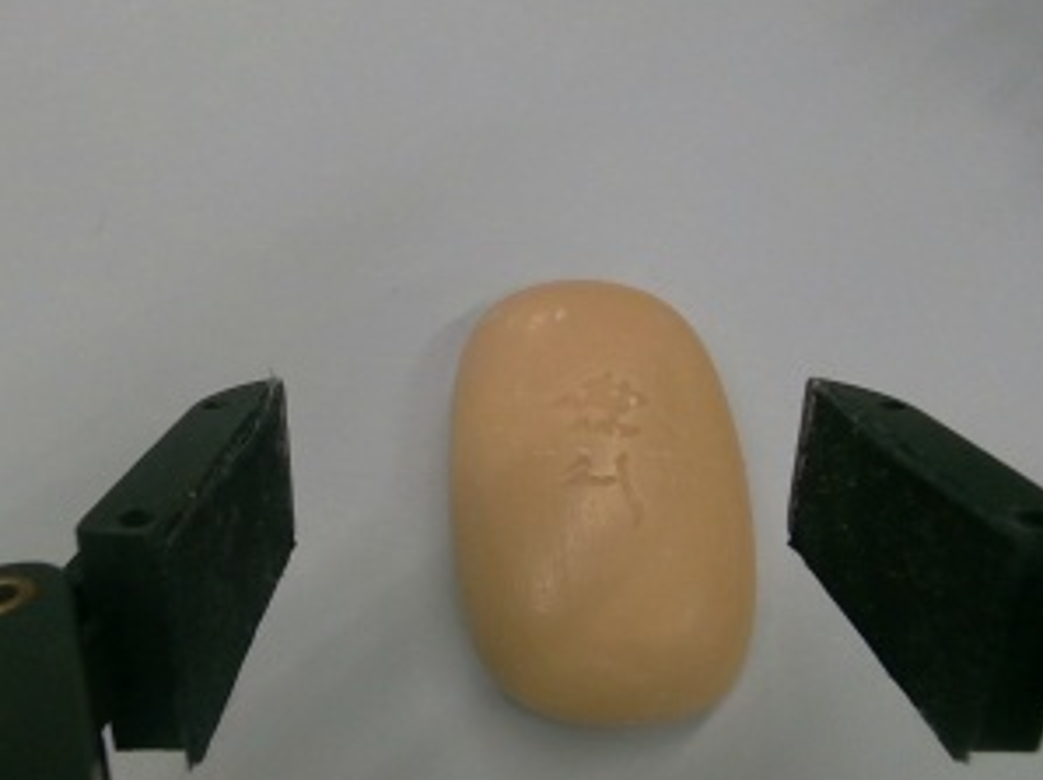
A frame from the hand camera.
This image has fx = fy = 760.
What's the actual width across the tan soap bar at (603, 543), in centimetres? 5.6 cm.
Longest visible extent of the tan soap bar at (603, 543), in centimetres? 8.7 cm.
